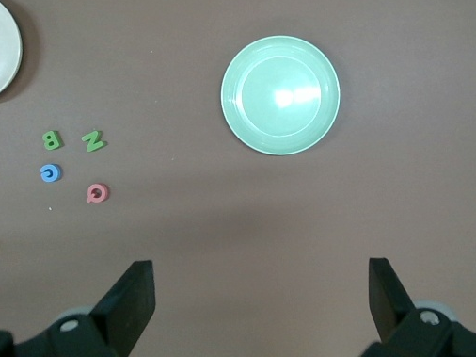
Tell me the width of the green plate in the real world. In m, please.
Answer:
Around 0.197m
